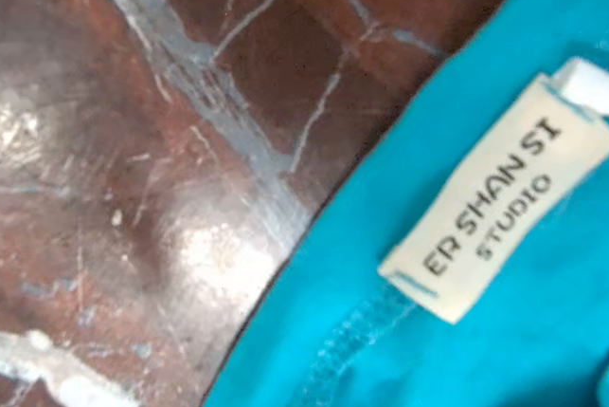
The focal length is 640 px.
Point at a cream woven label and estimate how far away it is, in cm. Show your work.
Pixel: (547, 141)
Endpoints: (408, 296), (581, 107)
Span in the image = √((581 − 408)² + (296 − 107)²) = 256 px
Real span ≈ 3.9 cm
Depth = focal length × real span / span in the image = 640 × 3.9 / 256 = 9.8 cm
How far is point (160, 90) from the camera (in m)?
0.098
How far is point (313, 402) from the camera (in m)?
0.116
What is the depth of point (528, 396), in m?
0.112
